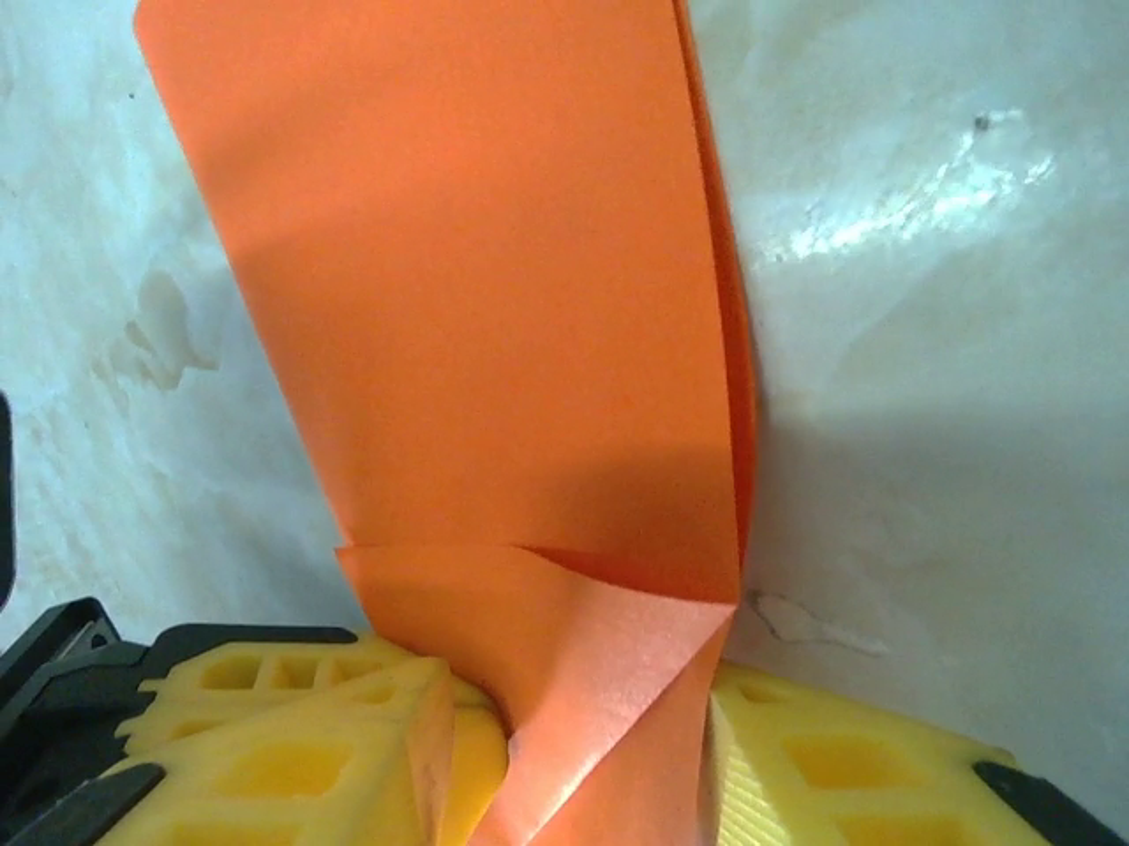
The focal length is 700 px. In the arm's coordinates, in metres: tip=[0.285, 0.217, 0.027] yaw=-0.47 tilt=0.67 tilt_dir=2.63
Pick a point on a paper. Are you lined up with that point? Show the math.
Paper: at (494, 300)
Spot straight below the gripper: (624, 639)
Offset right in the picture: about -0.025 m
Offset up in the picture: about 0.047 m
Picture right, in the arm's axes = (cos(yaw), sin(yaw)) = (cos(-0.47), sin(-0.47)) = (0.892, -0.453)
Picture up, in the arm's axes = (-sin(yaw), cos(yaw)) = (0.453, 0.892)
Move = offset right * picture right + offset up * picture up = -0.025 * (0.892, -0.453) + 0.047 * (0.453, 0.892) = (-0.001, 0.053) m
Target = tip + move = (0.285, 0.217) + (-0.001, 0.053) = (0.284, 0.270) m
Distance to move = sqrt((-0.001)^2 + 0.053^2) = 0.053 m
Lined up (within 0.02 m)? 0.053 >= 0.02, so no
